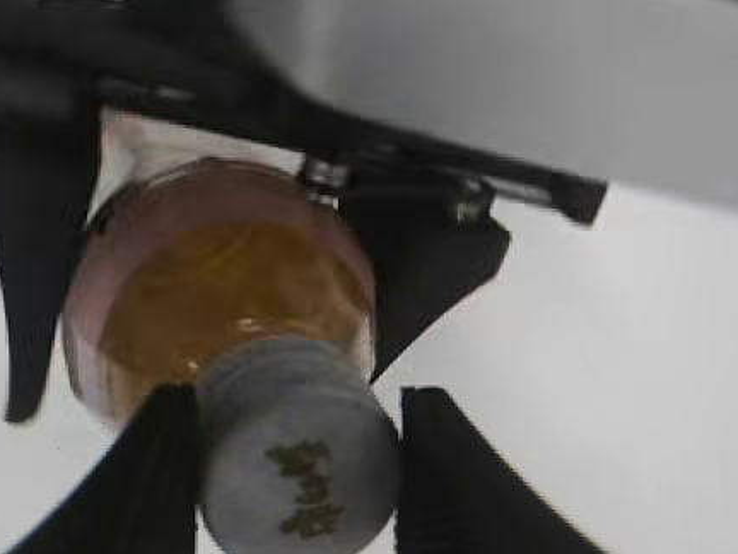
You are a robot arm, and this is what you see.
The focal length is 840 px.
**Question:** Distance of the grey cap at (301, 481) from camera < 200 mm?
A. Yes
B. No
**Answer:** A. Yes

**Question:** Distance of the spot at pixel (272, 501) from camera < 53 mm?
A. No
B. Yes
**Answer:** A. No

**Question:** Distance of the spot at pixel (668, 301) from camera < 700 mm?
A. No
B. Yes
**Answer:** B. Yes

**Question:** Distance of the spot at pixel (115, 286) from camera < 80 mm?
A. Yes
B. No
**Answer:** B. No

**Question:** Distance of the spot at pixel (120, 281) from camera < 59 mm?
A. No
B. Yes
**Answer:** A. No

